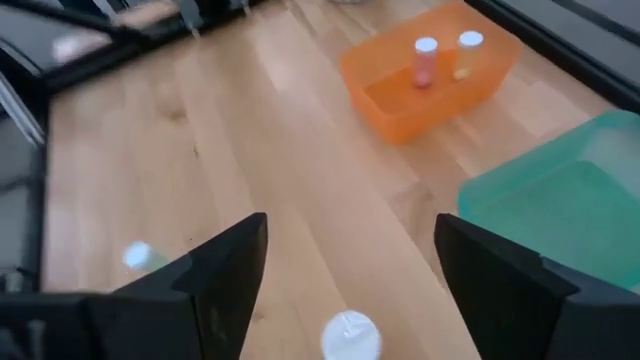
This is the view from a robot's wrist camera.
Query: Looking across the image horizontally, which side of the gripper fingers is the orange bin located at column 376, row 58 on? Return JSON.
Result: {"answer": "right"}
Query: Would the fingertips overshoot the level of the teal bin located at column 556, row 200 were the gripper moved 4 inches forward along its axis? Return JSON.
Result: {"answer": false}
Query: which way vertically in the image should the gripper go to move toward the small bottle located at column 425, row 44, down or up? Return JSON.
Result: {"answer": "up"}
